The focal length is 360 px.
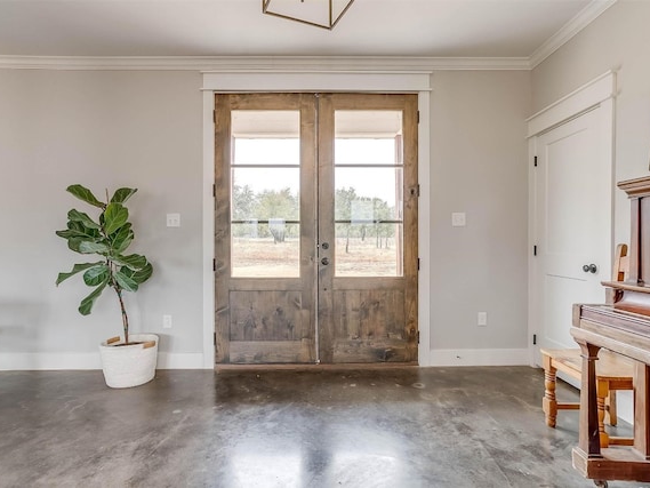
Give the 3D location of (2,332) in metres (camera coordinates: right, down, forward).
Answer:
(-2.73, 0.75, 2.99)

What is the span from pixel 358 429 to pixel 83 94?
340 centimetres

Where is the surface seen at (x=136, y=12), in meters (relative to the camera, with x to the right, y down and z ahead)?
(-1.28, -1.57, 2.41)

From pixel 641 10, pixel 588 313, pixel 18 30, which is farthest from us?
pixel 18 30

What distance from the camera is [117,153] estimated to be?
306 cm

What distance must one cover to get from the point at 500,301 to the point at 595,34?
2.05 metres

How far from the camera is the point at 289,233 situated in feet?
10.3

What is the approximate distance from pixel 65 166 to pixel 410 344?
3347 mm

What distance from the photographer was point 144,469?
1739mm

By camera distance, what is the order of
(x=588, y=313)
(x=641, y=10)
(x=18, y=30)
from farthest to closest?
1. (x=18, y=30)
2. (x=641, y=10)
3. (x=588, y=313)

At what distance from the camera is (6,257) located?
118 inches

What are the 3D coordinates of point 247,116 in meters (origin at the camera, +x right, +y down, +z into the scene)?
(-0.68, -1.11, 3.14)

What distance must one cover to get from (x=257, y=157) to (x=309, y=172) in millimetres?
464

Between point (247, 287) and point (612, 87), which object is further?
point (247, 287)

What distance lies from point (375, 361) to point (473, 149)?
2033 mm

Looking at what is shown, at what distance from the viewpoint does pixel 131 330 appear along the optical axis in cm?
307

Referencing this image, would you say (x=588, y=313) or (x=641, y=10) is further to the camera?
(x=641, y=10)

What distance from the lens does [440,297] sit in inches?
126

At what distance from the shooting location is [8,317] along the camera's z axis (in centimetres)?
300

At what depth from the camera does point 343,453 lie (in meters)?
1.89

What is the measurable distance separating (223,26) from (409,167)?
182 centimetres

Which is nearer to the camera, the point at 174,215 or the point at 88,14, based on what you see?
the point at 88,14

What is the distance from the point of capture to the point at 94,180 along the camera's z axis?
3.06m
